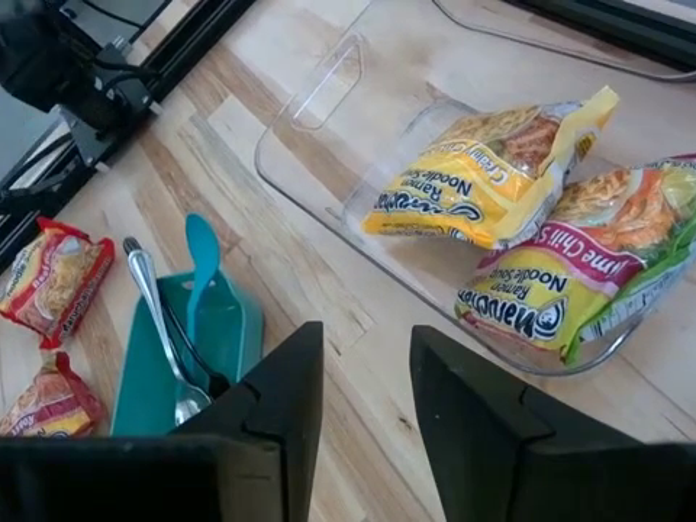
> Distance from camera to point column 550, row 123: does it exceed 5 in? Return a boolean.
True
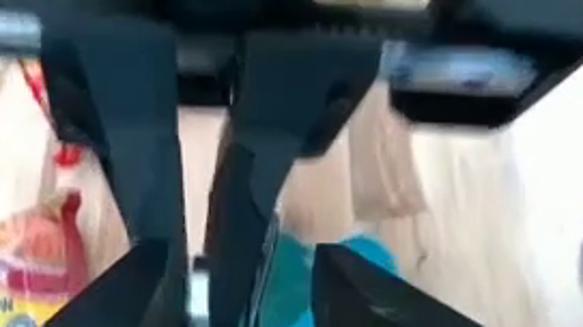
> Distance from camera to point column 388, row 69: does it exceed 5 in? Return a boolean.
True
